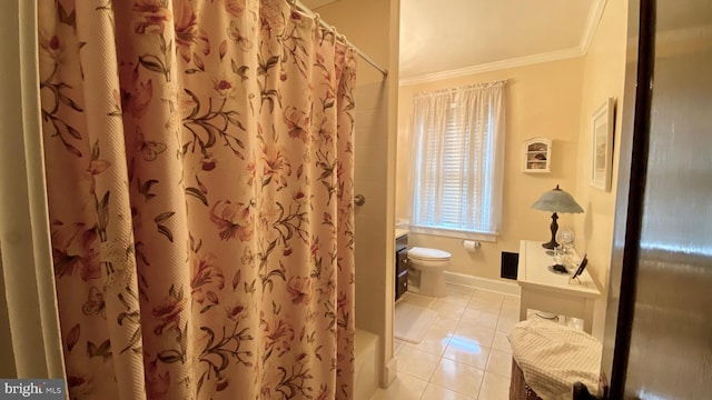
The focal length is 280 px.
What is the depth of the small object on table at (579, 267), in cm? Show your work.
Edges: (586, 255), (570, 282)
Physical size ≈ 19.2 cm
Size in the image = √((586 − 570)² + (282 − 255)²) = 31 px
Distance from the camera = focal length × physical size / size in the image = 280 × 19.2 / 31 = 173.4 cm
